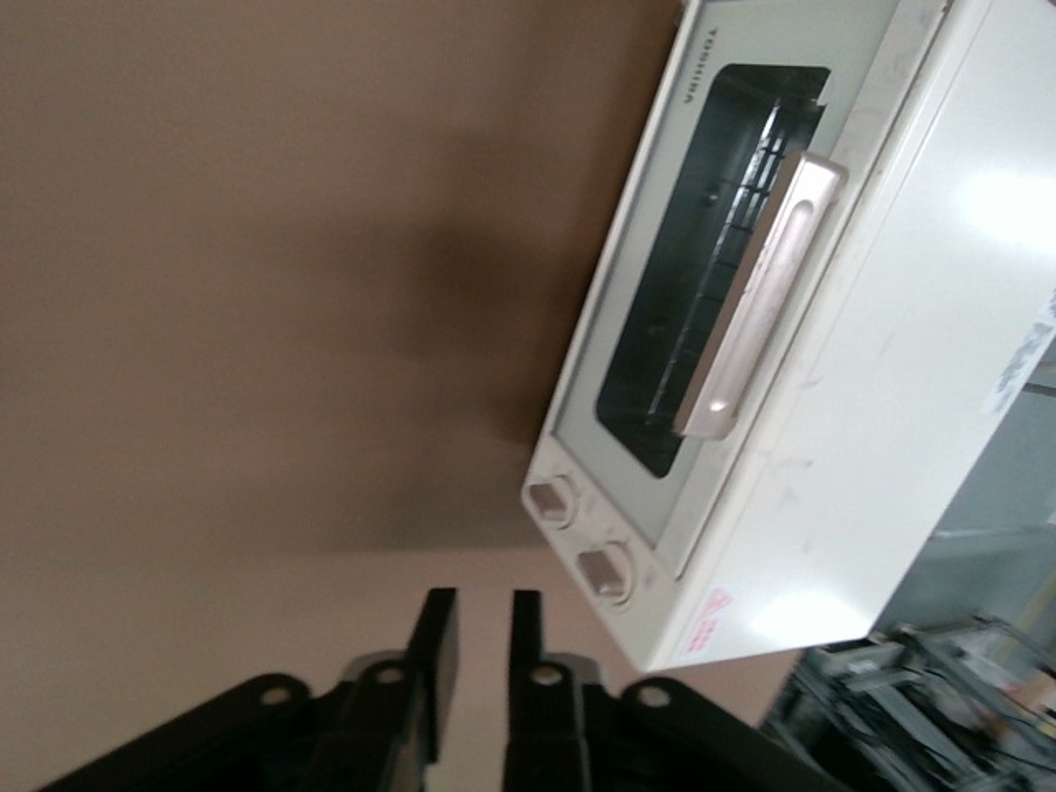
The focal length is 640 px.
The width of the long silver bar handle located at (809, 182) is 2.5 cm.
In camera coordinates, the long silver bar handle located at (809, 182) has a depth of 26.5 cm.
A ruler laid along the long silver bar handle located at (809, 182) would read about 13.3 cm.
